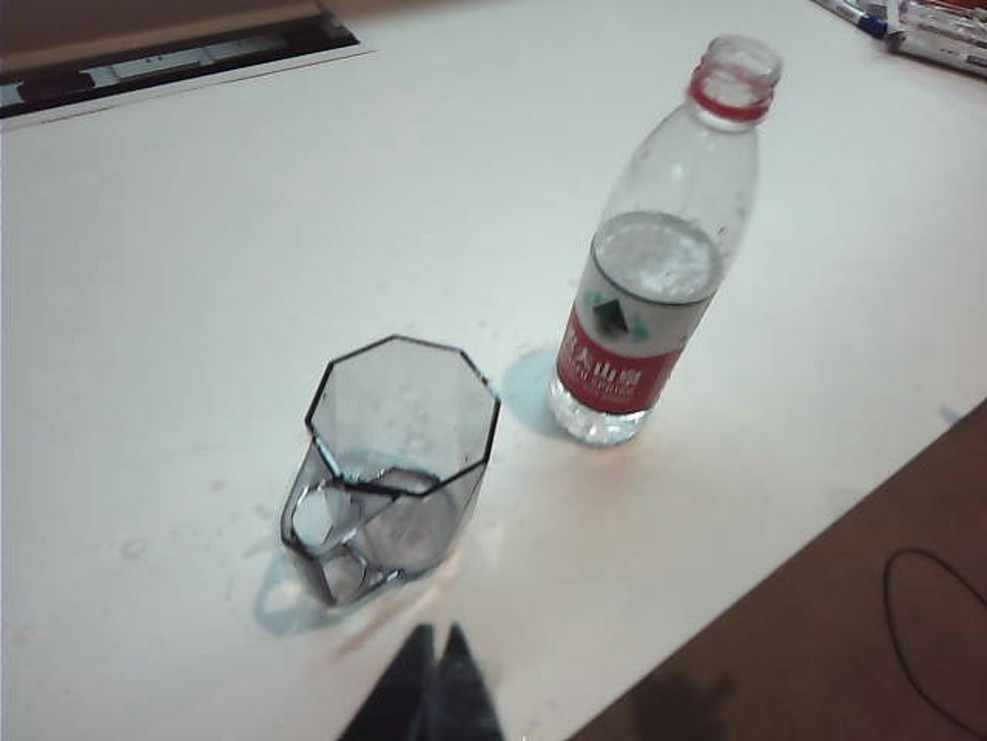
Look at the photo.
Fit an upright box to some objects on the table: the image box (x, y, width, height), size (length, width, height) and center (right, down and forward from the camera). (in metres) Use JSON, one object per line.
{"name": "clear octagonal cup", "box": [281, 335, 219, 272], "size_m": [0.101, 0.080, 0.101], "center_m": [-0.052, 0.053, 0.334]}

